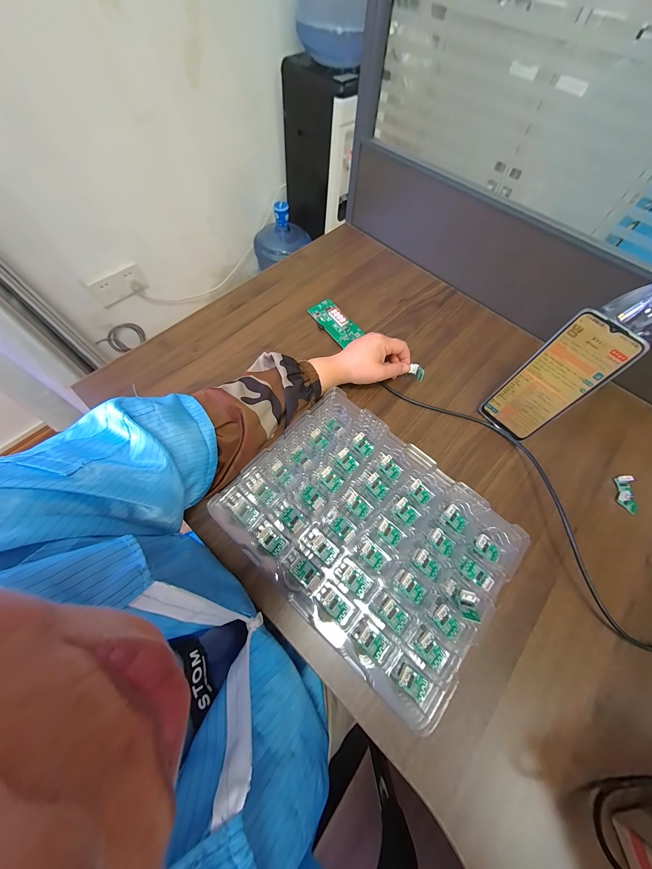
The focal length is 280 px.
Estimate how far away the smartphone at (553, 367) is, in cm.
35.3
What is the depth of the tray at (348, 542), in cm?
31.6
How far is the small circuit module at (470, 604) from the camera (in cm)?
27.2
